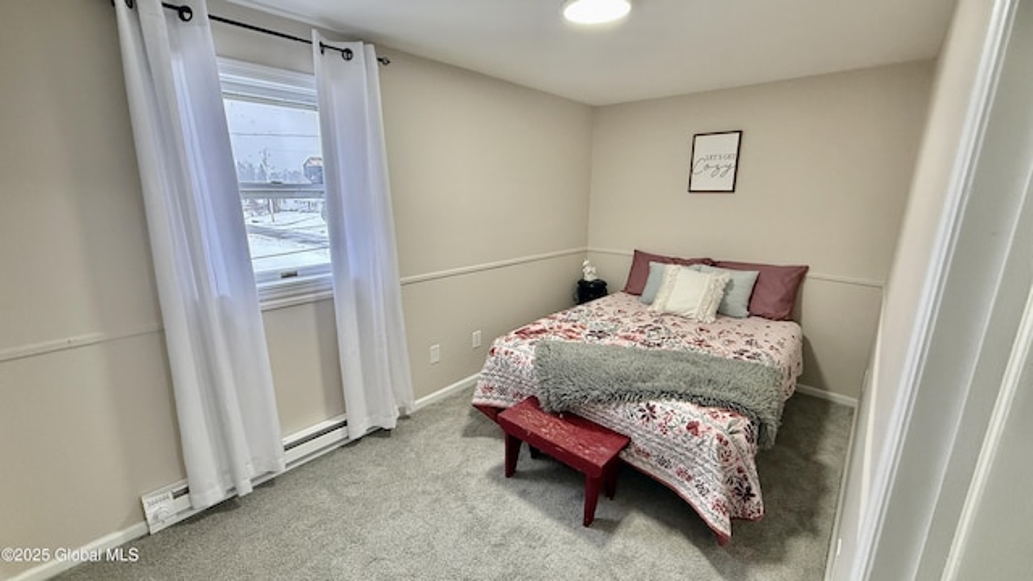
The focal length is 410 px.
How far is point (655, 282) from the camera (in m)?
3.293
